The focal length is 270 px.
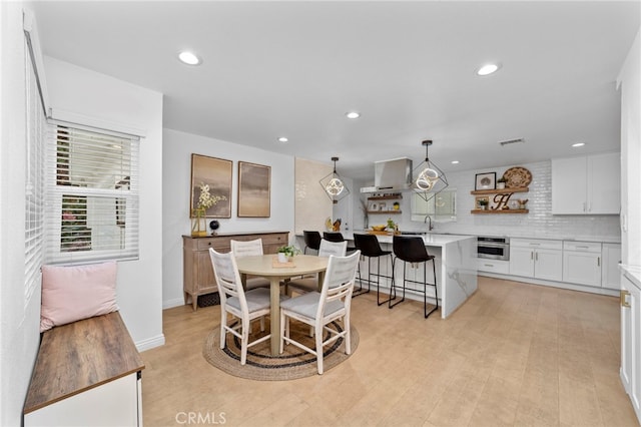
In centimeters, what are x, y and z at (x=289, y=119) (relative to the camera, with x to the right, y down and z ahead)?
(-36, -111, 323)

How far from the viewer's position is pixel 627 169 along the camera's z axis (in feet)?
6.35

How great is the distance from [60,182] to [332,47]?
7.48 feet

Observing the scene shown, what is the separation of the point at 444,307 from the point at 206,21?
11.7 feet

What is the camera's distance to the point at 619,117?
9.96 ft

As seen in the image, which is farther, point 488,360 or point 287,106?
point 287,106

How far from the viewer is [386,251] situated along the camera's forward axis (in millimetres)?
4121

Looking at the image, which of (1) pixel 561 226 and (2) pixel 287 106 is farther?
(1) pixel 561 226

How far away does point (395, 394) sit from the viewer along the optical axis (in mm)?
1892

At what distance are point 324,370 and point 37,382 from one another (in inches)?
65.9

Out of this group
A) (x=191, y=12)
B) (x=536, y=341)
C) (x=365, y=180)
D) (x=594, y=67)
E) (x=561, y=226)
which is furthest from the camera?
(x=365, y=180)

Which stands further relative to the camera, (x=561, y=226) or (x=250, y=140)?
(x=561, y=226)

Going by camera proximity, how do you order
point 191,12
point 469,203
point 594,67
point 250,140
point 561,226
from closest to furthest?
point 191,12 < point 594,67 < point 250,140 < point 561,226 < point 469,203

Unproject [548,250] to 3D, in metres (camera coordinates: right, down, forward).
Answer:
(4.13, 0.66, 4.93)

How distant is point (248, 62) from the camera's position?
204 centimetres

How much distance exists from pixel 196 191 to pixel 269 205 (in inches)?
52.1

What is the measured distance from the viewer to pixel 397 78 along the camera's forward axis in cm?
225

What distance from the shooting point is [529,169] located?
5.50 meters

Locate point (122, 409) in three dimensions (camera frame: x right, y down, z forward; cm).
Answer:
(-96, 95, 131)

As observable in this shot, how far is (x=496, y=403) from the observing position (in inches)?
71.5

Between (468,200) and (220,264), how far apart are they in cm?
588

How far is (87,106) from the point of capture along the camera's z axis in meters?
2.20

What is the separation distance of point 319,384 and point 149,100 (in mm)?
2811
